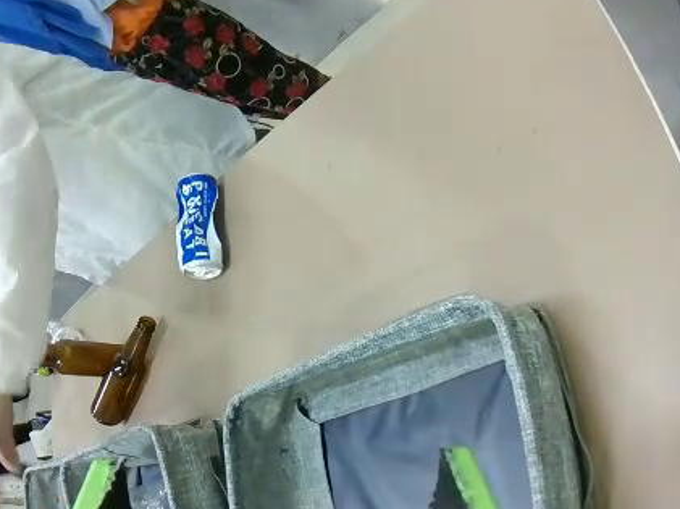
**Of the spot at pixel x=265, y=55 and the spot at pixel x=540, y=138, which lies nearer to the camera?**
The spot at pixel x=540, y=138, it seems.

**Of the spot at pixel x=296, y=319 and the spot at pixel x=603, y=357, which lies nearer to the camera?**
The spot at pixel x=603, y=357, it seems.

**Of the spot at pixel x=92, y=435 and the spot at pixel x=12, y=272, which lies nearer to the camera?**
The spot at pixel x=12, y=272, it seems.

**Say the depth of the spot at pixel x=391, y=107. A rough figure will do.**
It's 54 centimetres away.

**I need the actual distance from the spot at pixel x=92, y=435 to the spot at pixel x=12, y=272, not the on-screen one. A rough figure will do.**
It comes to 48 centimetres.

